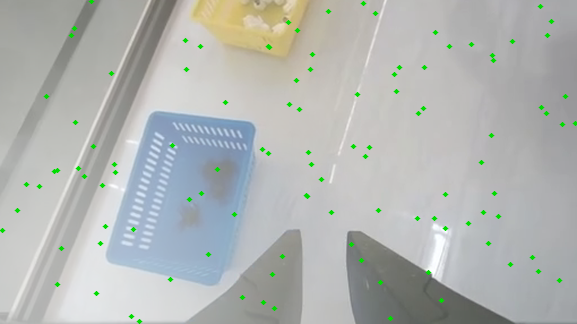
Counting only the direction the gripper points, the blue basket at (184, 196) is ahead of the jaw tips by 27.0 cm.
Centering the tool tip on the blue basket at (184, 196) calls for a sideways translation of 12.7 cm left.
